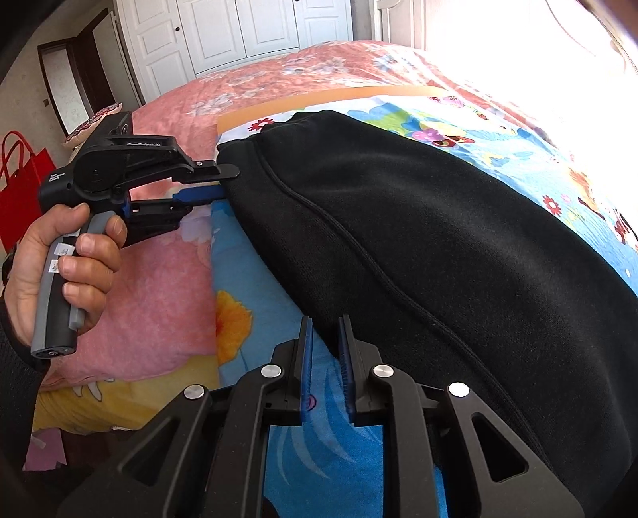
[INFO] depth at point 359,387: 7.0 centimetres
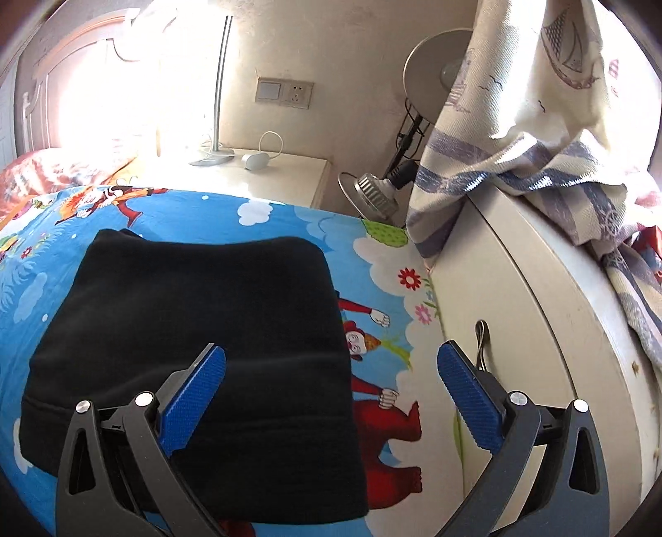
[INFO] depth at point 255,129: 69.2 centimetres
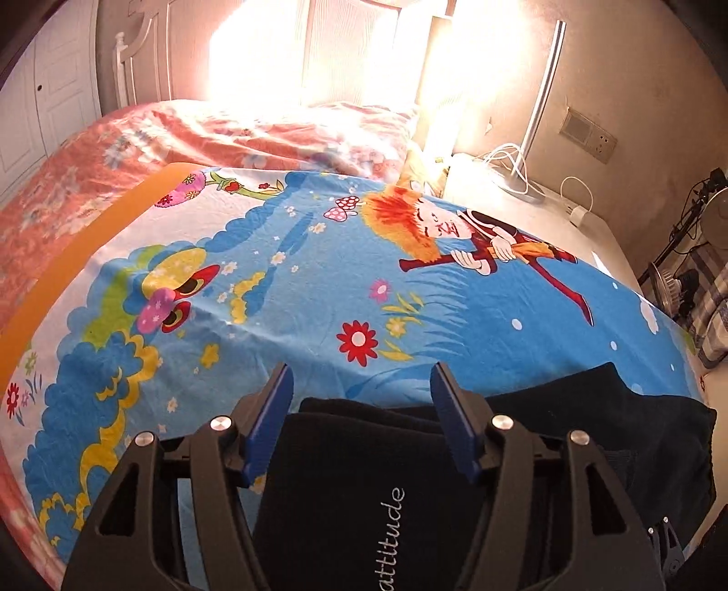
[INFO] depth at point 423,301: 25.2 centimetres
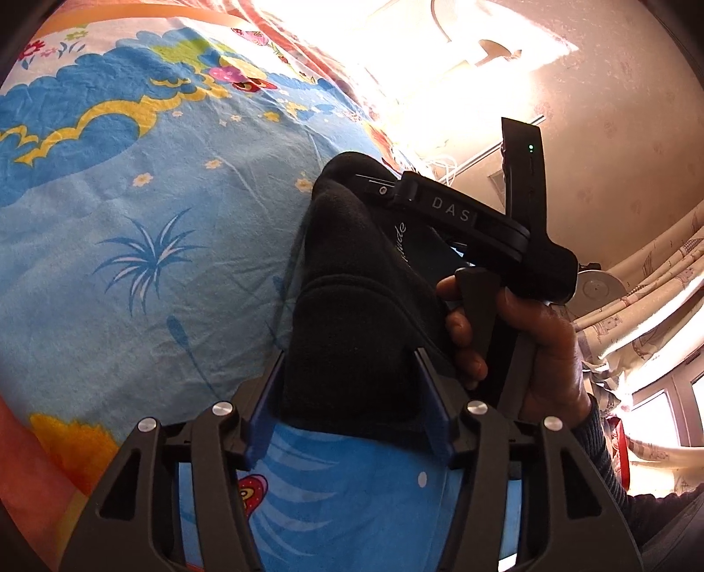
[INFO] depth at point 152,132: 11.9 centimetres
